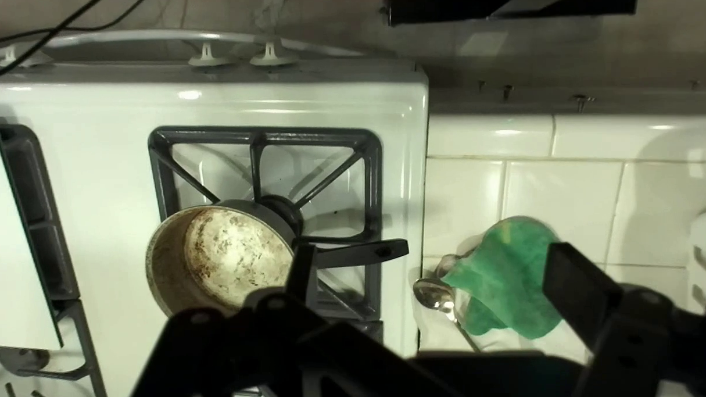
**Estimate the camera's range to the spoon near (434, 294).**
approximately 48.9 centimetres

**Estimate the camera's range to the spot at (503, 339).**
approximately 48.7 centimetres

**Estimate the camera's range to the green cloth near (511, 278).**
approximately 46.2 centimetres

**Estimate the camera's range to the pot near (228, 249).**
approximately 50.6 centimetres

